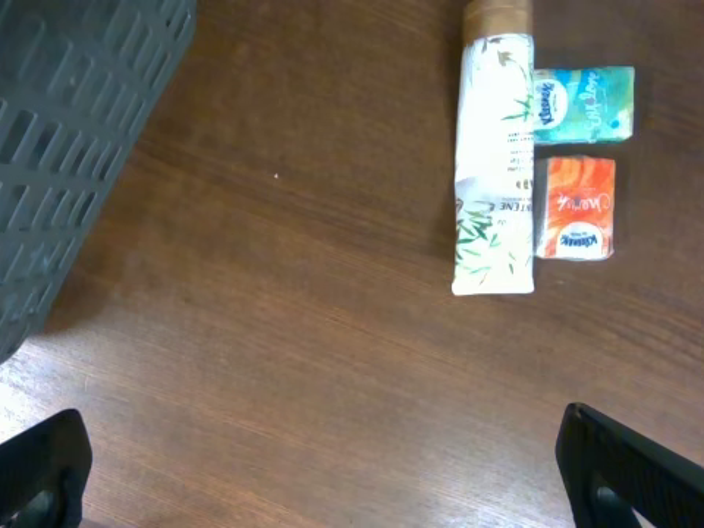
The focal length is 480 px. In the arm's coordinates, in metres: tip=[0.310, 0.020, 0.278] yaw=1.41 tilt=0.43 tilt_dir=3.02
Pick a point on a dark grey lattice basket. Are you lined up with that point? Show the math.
Dark grey lattice basket: at (11, 87)
Spot straight below the gripper: (331, 297)
Gap right in the picture ~ -0.135 m
Gap up in the picture ~ 0.104 m
Picture right, in the arm's axes = (cos(yaw), sin(yaw)) = (cos(1.41), sin(1.41)) = (0.160, 0.987)
Picture up, in the arm's axes = (-sin(yaw), cos(yaw)) = (-0.987, 0.160)
Move = gap right * picture right + gap up * picture up = -0.135 * (0.160, 0.987) + 0.104 * (-0.987, 0.160) = (-0.124, -0.117) m
Target = tip + move = (0.310, 0.020) + (-0.124, -0.117) = (0.186, -0.097) m
Length of the move = sqrt((-0.124)**2 + (-0.117)**2) = 0.170 m
Lined up (within 0.02 m)? 0.170 >= 0.02, so no
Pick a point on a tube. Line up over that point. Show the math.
Tube: at (496, 93)
Spot straight below the gripper: (331, 297)
Gap right in the picture ~ 0.112 m
Gap up in the picture ~ 0.148 m
Picture right, in the arm's axes = (cos(yaw), sin(yaw)) = (cos(1.41), sin(1.41)) = (0.160, 0.987)
Picture up, in the arm's axes = (-sin(yaw), cos(yaw)) = (-0.987, 0.160)
Move = gap right * picture right + gap up * picture up = 0.112 * (0.160, 0.987) + 0.148 * (-0.987, 0.160) = (-0.128, 0.134) m
Target = tip + move = (0.310, 0.020) + (-0.128, 0.134) = (0.182, 0.154) m
Length of the move = sqrt((-0.128)**2 + 0.134**2) = 0.185 m
Lined up before moving (within 0.02 m)? 0.185 >= 0.02, so no
